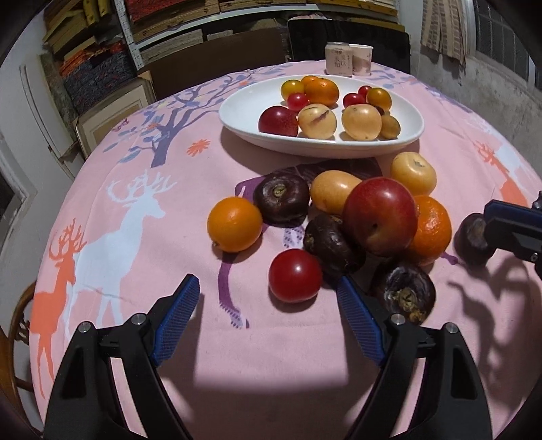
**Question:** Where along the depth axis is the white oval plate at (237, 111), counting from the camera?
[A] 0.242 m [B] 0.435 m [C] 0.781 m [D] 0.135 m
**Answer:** [A]

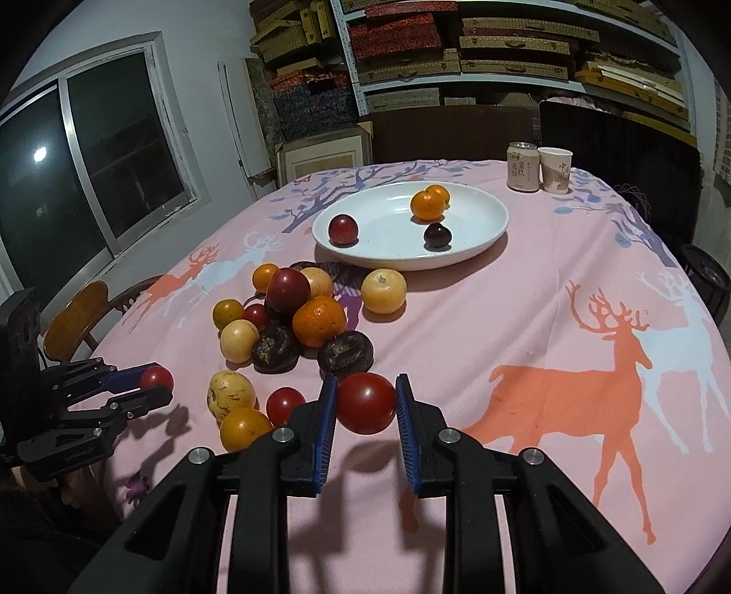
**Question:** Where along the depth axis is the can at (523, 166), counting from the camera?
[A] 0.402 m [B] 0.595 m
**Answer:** [A]

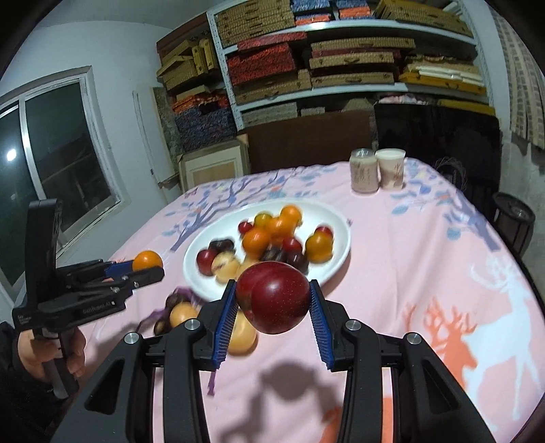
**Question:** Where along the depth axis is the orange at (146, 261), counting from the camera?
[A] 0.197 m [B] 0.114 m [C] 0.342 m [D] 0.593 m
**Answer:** [A]

